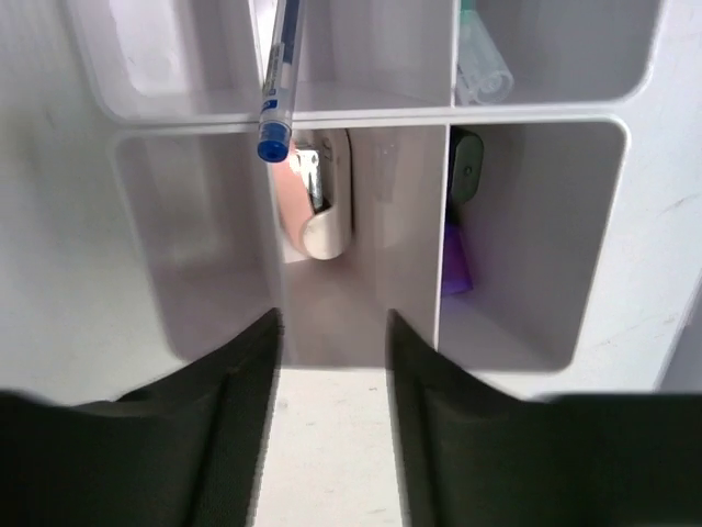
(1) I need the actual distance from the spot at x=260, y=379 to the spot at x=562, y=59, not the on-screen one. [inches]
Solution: roughly 5.2 inches
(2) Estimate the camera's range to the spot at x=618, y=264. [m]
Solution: Maybe 0.355 meters.
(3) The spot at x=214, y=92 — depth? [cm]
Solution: The spot at x=214, y=92 sits about 18.8 centimeters away.
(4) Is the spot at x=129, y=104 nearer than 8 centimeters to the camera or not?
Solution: nope
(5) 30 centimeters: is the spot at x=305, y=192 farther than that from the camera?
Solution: nope
